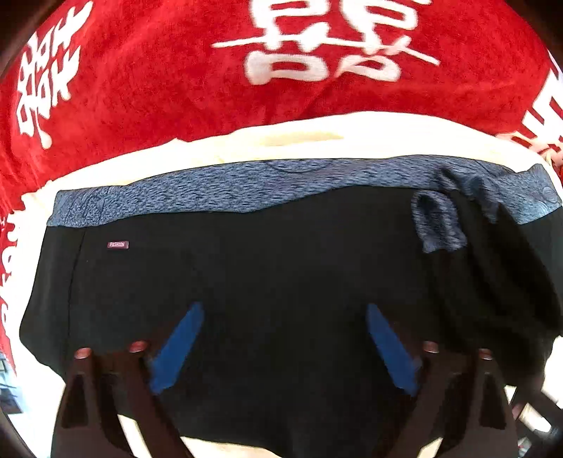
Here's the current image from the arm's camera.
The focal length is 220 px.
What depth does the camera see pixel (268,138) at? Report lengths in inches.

Somewhere near 6.5 in.

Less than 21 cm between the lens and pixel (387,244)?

Yes.

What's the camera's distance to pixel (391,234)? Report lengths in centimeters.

Maybe 15.2 cm.

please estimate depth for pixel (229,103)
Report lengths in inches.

The depth is 5.9 in.

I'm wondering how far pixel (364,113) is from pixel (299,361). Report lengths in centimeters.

I'd say 19.7 cm.

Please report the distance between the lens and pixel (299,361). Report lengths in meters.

About 0.117 m from the camera.

